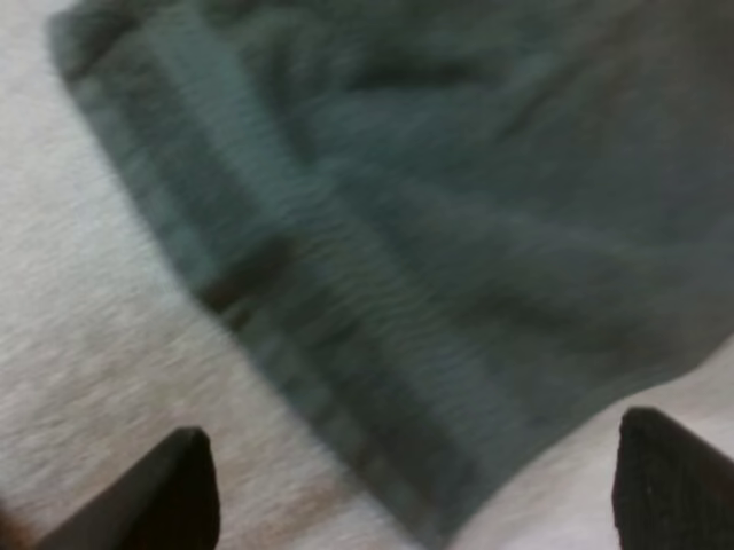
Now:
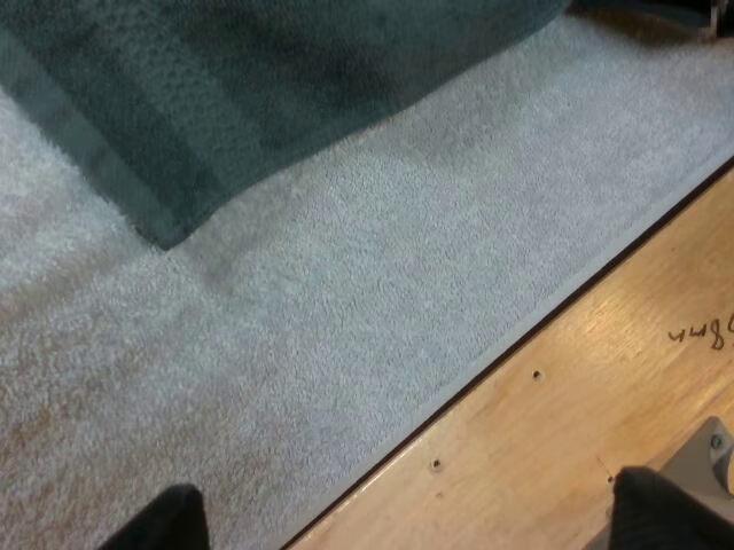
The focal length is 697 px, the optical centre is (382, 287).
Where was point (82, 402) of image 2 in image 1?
out of view
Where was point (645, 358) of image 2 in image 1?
out of view
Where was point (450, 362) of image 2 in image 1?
out of view
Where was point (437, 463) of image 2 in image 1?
out of view
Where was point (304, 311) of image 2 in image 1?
out of view
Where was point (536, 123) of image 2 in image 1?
out of view
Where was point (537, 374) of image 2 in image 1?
out of view
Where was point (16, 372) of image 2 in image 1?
out of view
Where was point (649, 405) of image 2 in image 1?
out of view
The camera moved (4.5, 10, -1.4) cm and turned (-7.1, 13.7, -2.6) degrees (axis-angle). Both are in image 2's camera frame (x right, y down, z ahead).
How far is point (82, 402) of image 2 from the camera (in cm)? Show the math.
In image 1: out of view, so can't triangulate
Estimated depth ≈ 29.4 cm
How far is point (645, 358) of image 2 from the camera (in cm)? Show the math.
In image 1: out of view, so can't triangulate
Estimated depth ≈ 36.7 cm
